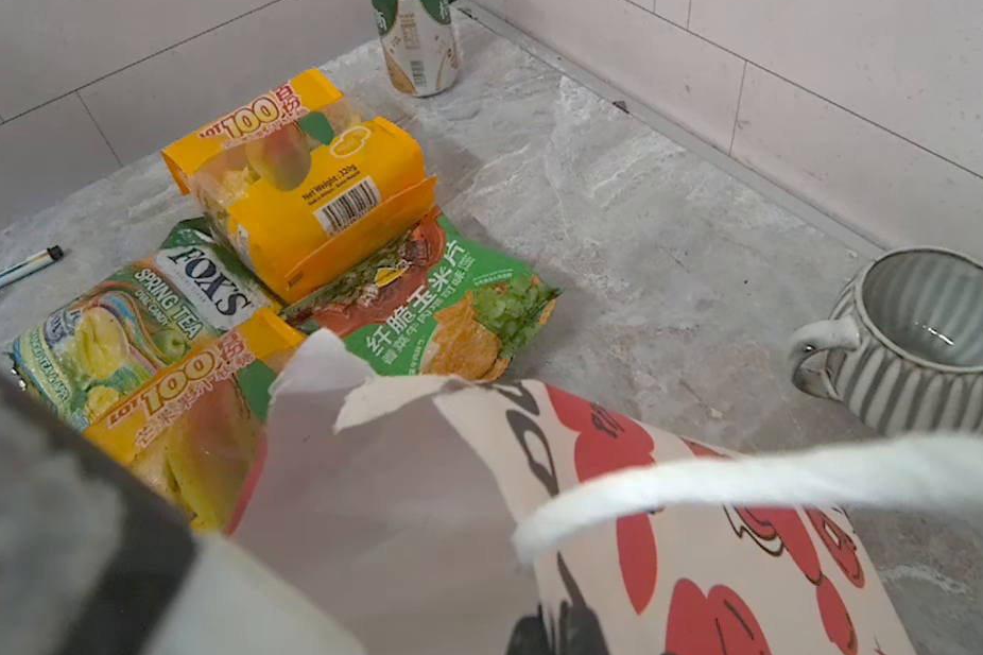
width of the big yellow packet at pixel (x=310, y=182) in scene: 0.14 m.
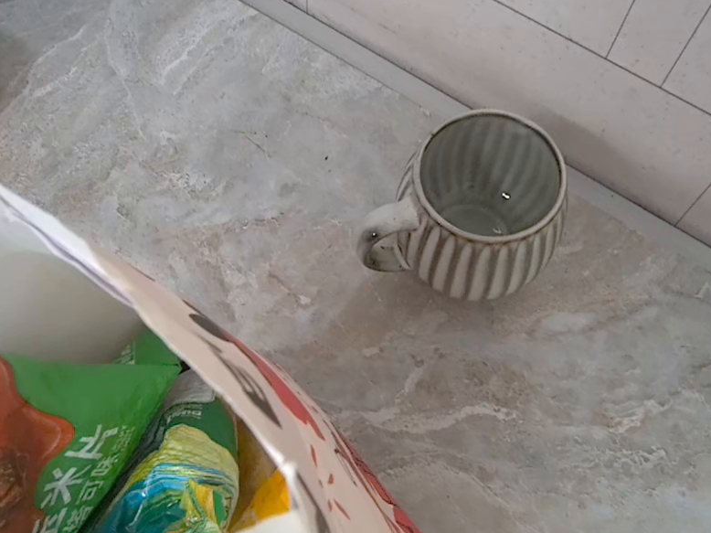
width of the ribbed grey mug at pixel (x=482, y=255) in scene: 0.09 m.
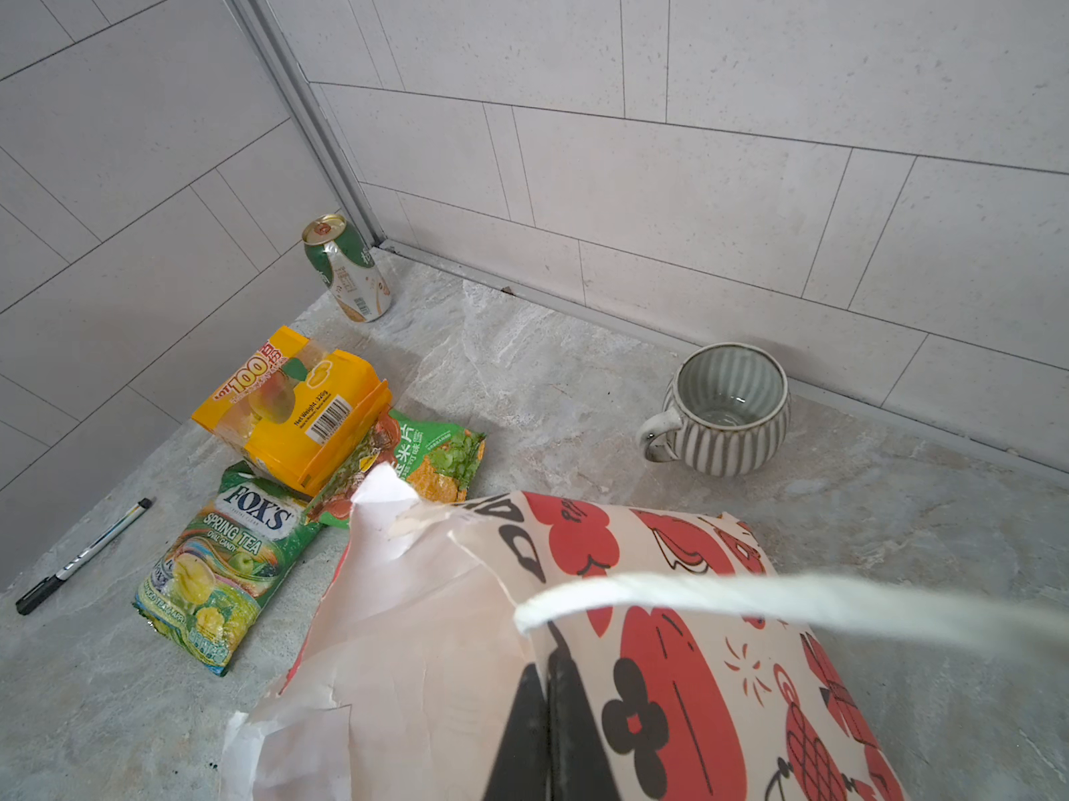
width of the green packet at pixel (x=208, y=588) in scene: 0.10 m.
